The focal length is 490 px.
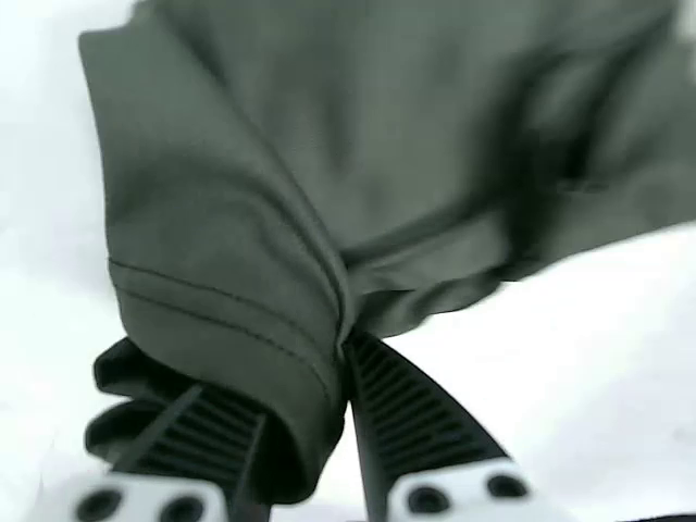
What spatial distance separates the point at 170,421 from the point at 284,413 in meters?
0.023

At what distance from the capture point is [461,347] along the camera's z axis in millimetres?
218

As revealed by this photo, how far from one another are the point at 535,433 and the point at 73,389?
22.3cm

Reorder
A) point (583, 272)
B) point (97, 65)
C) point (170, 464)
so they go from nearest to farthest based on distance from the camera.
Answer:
point (170, 464), point (97, 65), point (583, 272)

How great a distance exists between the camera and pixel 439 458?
0.082 m

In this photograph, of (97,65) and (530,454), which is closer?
(97,65)

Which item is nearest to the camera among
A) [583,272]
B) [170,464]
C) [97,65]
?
[170,464]

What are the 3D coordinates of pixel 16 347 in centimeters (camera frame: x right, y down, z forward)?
(-14.1, 4.1, 21.9)

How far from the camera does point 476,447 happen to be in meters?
0.084

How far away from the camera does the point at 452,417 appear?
0.300ft

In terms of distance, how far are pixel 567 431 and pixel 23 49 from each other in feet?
0.906

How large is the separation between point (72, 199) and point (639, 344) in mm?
239

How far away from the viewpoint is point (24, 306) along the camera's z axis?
207mm

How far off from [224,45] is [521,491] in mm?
136

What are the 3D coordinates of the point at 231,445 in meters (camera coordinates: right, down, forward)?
(-0.019, 0.034, 0.087)

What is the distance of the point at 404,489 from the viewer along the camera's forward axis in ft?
0.237

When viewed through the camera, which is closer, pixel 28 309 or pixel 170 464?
pixel 170 464

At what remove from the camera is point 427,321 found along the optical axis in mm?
210

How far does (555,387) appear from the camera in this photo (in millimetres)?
230

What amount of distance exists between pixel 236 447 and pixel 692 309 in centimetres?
20.3

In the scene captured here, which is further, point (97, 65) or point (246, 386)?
point (97, 65)

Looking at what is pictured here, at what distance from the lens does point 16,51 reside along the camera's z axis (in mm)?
157

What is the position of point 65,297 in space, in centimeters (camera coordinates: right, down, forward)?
(-11.2, 1.8, 20.5)
